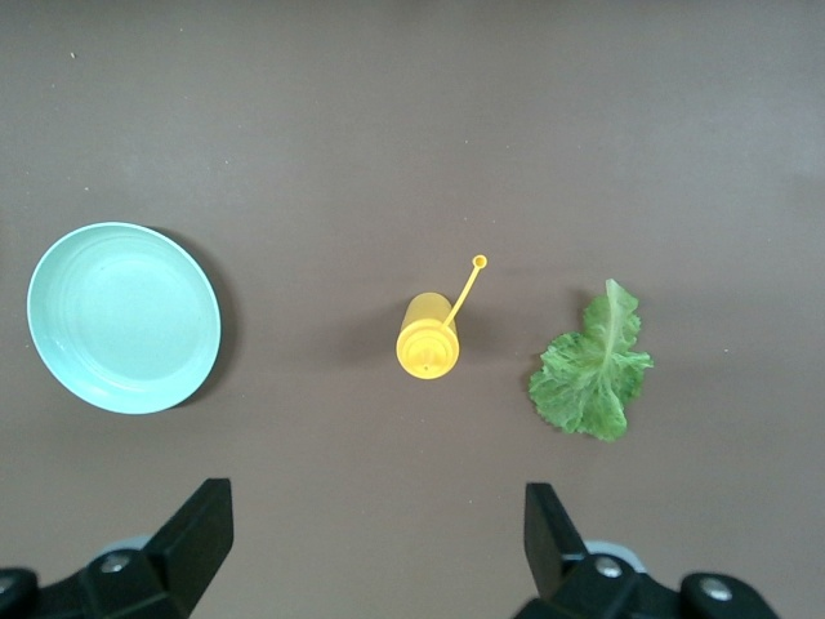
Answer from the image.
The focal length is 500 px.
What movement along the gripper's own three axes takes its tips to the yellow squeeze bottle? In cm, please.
right 2cm, then up 2cm, then forward 21cm
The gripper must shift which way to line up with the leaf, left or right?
right
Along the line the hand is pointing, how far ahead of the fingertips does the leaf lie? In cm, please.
33cm
